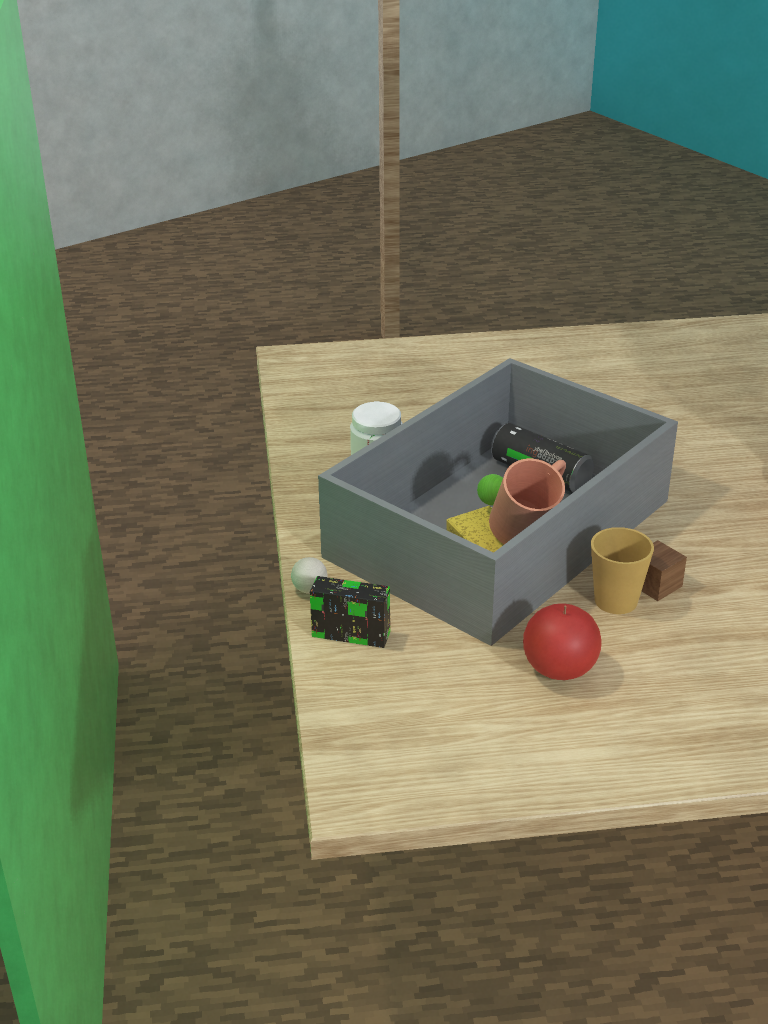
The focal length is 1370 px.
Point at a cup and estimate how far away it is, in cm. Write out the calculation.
Pixel: (619, 568)
Edge pixels: (622, 527), (622, 613)
Size in the image = 613 - 527 = 86 px
Physical size: about 10.0 cm
Depth = focal length * physical size / size in the image = 1370 * 10.0 / 86 = 159.3 cm
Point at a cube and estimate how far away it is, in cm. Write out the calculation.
Pixel: (664, 572)
Edge pixels: (659, 599), (671, 548)
Size in the image = sqrt((671 - 659)^2 + (599 - 548)^2) = 52 px
Physical size: about 6.1 cm
Depth = focal length * physical size / size in the image = 1370 * 6.1 / 52 = 160.7 cm
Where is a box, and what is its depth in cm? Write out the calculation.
Pixel: (350, 611)
Edge pixels: (310, 606), (389, 617)
Size in the image = sqrt((389 - 310)^2 + (617 - 606)^2) = 80 px
Physical size: about 9.0 cm
Depth = focal length * physical size / size in the image = 1370 * 9.0 / 80 = 154.1 cm
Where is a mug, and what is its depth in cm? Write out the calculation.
Pixel: (529, 491)
Edge pixels: (489, 518), (564, 462)
Size in the image = sqrt((564 - 489)^2 + (518 - 462)^2) = 94 px
Physical size: about 11.1 cm
Depth = focal length * physical size / size in the image = 1370 * 11.1 / 94 = 161.8 cm
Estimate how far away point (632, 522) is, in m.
1.71
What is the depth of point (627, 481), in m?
1.66
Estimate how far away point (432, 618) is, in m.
1.58
